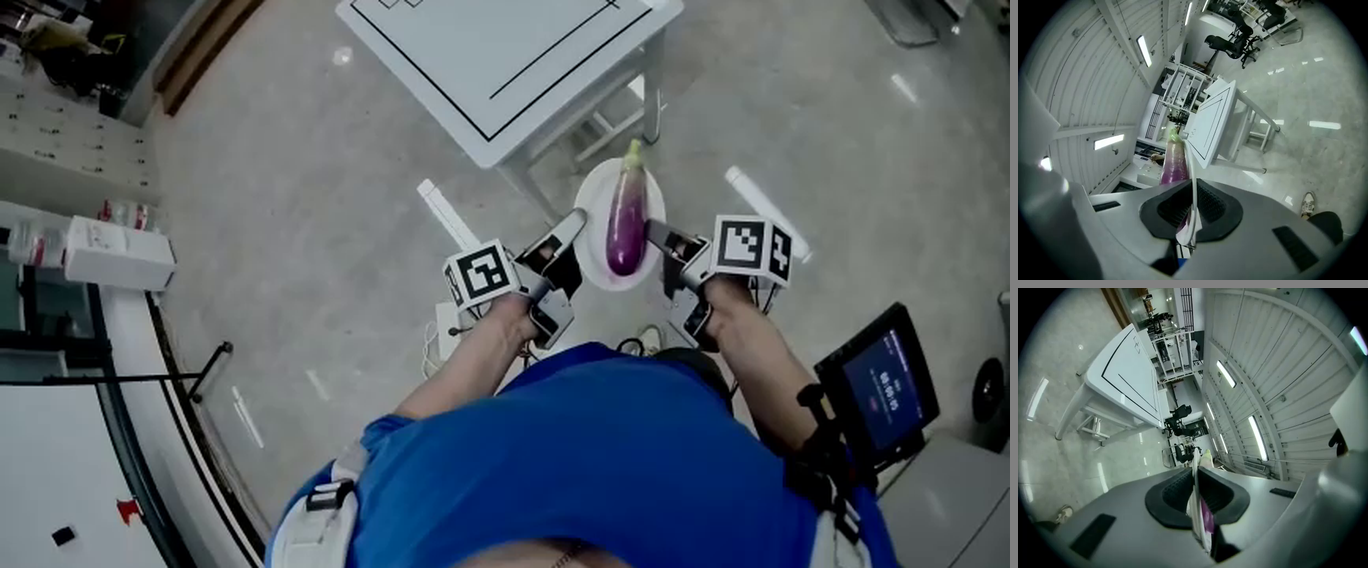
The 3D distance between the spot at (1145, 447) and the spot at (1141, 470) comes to 0.47 metres.
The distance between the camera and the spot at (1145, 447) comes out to 1.46 metres.
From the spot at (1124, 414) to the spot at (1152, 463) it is 1.33 metres.
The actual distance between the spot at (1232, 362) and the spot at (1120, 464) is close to 3.52 metres.
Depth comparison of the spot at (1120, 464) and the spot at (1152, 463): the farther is the spot at (1152, 463).
